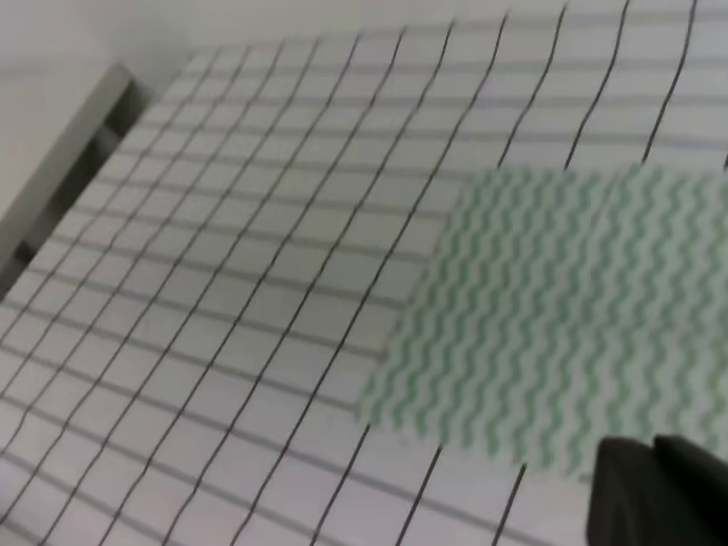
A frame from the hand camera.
Please tell me whether the grey metal rail @ [41, 204] or the towel @ [564, 339] is farther from the camera.
=> The grey metal rail, I'd say.
I'd like to know the distance between the spot at pixel [151, 380] and the spot at pixel [338, 29]. Give it in cm.
=> About 38.0 centimetres.
Looking at this photo, would you say the spot at pixel [542, 269] is nearer to the camera than the spot at pixel [180, 238]? True or false?
=> True
If you measured straight from the towel @ [564, 339] to the spot at pixel [342, 12] with a ruler, what would you get, in cm?
=> Close to 41.6 centimetres.
farther from camera: the spot at pixel [641, 24] or the spot at pixel [338, 29]?
=> I think the spot at pixel [338, 29].
